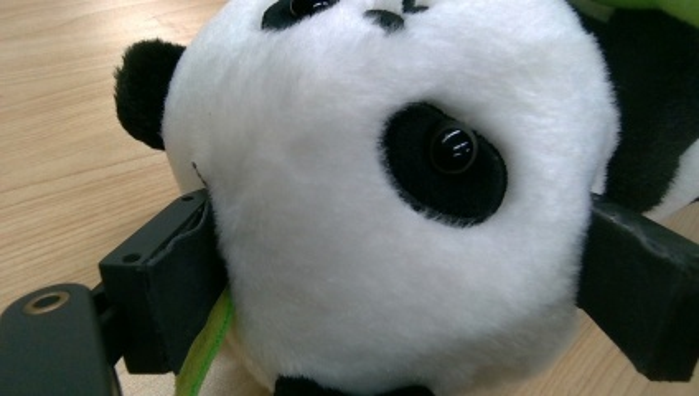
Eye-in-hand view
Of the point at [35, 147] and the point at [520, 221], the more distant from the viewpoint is the point at [35, 147].
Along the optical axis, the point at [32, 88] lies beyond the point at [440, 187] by 112 millimeters.
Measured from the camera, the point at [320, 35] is 71 millimeters away.
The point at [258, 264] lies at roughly 77 millimeters from the camera.
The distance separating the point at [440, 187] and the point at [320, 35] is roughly 38 millimeters.
